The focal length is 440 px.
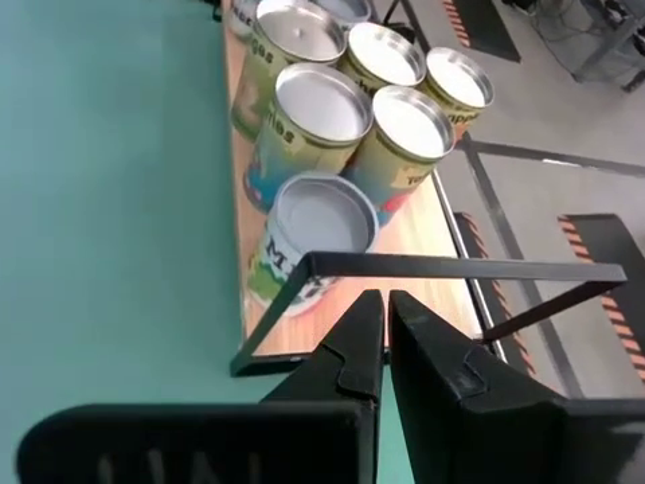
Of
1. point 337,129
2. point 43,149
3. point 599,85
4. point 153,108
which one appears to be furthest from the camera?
point 599,85

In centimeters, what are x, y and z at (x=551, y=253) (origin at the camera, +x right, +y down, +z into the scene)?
(95.3, 4.7, 175.0)

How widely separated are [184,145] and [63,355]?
7.60 inches

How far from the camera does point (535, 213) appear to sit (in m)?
1.848

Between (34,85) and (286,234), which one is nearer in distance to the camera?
(286,234)

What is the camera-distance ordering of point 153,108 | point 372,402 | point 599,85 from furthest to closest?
1. point 599,85
2. point 153,108
3. point 372,402

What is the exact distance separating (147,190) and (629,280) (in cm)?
209.6

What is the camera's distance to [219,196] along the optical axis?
376 mm

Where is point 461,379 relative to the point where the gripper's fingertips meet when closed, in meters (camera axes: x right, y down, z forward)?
(0.002, 0.002, -0.045)

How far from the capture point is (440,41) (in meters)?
2.307

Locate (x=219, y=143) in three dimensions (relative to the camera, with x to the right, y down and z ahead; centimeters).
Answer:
(-9.3, -9.0, 40.4)

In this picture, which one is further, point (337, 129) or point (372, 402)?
point (337, 129)

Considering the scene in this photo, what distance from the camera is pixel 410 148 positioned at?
0.290 meters

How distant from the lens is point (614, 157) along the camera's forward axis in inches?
91.04

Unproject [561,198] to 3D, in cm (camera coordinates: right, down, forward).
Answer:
(111.2, -20.4, 195.8)

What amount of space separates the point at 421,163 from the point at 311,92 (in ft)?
0.286

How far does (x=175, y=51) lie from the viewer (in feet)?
1.441

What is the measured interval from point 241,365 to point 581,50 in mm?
3272

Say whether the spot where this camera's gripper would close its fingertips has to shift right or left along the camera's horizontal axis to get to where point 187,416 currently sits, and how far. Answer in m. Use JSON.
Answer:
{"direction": "left", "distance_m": 0.029}

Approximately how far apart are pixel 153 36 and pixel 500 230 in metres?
1.566

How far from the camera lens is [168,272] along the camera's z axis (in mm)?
329

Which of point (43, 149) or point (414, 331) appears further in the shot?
point (43, 149)

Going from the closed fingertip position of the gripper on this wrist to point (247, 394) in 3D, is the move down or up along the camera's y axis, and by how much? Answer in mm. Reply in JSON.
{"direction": "down", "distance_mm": 87}

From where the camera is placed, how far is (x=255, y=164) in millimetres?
316

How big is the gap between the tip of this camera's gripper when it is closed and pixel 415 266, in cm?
8.4

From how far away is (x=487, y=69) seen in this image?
233.2 centimetres

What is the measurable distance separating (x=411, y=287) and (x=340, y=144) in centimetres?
13.6
